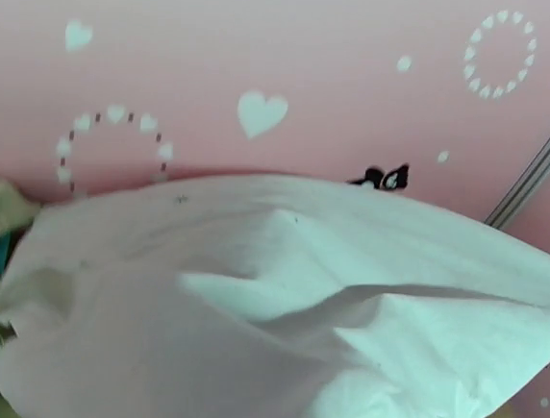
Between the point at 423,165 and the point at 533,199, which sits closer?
the point at 423,165

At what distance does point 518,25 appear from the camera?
515 mm

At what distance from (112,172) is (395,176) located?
0.465 m

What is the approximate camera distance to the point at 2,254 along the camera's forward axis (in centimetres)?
39.1

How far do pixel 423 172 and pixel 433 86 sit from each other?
18.2 cm

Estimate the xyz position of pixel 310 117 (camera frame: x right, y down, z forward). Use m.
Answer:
(0.049, -0.129, 0.560)

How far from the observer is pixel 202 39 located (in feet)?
1.443

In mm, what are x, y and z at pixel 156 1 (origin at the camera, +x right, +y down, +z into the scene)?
(-133, -233, 390)

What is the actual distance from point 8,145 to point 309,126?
1.387ft

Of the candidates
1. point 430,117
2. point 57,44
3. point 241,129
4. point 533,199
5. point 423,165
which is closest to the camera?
point 57,44

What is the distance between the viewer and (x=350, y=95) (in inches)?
21.71

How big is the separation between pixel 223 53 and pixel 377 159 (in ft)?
1.039

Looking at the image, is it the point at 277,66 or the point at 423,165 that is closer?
the point at 277,66

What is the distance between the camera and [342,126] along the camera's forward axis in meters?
0.585

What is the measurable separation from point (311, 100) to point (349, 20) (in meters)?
0.125

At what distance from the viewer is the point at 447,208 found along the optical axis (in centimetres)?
79.3

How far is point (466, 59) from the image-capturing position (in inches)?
21.54

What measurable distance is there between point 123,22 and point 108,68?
0.060 meters

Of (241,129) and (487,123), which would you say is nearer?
(241,129)

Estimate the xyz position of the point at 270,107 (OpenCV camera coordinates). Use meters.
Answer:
(-0.006, -0.136, 0.531)

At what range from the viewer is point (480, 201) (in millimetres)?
814

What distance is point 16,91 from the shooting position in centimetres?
39.6

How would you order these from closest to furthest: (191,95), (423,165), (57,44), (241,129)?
(57,44), (191,95), (241,129), (423,165)
